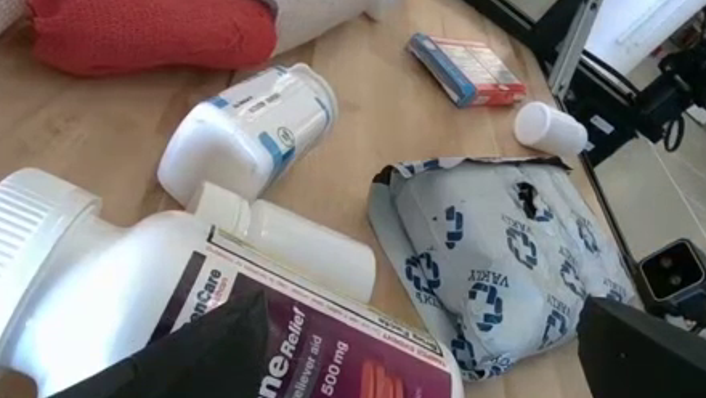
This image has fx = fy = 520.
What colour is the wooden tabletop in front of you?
Light brown
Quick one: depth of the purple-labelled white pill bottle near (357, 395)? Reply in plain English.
The camera is 0.132 m from the purple-labelled white pill bottle near (357, 395).
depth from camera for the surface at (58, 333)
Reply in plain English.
0.122 m, roughly.
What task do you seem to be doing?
I seem to be picking up or sorting pharmacy-type items on a table.
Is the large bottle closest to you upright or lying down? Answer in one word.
Lying
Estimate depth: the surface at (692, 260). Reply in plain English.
Roughly 0.428 m.
